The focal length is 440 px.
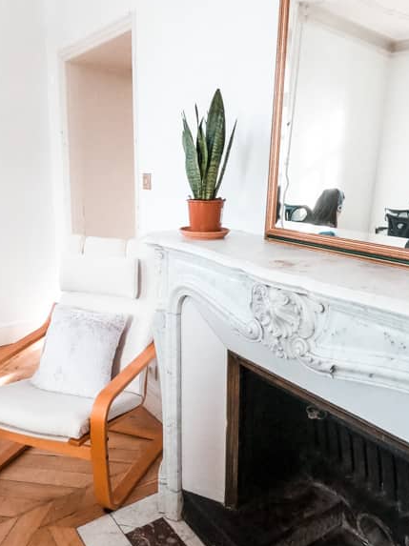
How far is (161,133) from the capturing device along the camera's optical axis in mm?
2118

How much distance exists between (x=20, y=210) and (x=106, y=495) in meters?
2.24

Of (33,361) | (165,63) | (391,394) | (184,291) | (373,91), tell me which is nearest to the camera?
(391,394)

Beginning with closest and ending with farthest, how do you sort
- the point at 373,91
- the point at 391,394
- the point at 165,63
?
the point at 391,394, the point at 373,91, the point at 165,63

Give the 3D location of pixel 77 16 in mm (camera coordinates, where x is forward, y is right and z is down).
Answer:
(2659, -798, -1620)

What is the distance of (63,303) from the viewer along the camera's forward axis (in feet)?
7.56

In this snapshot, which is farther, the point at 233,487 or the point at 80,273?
the point at 80,273

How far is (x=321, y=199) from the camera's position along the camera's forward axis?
4.47 ft

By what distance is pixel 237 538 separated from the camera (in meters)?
1.56

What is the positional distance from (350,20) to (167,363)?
130 centimetres

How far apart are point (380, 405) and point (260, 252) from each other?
20.0 inches

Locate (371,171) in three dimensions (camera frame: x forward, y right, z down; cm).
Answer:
(124, 47, -29)

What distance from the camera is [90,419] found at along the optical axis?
1.71 metres

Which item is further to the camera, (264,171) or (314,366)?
(264,171)

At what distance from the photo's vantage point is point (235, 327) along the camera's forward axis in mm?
1343

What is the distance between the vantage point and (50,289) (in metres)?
3.53

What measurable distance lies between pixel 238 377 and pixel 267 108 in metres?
0.97

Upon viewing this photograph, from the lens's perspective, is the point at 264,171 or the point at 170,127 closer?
the point at 264,171

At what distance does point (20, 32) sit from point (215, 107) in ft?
7.68

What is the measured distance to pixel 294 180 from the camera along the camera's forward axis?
144 cm

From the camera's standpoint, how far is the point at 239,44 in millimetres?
1615

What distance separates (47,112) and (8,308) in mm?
1499

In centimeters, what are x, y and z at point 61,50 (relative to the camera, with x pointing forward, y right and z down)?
(289, -97, -152)
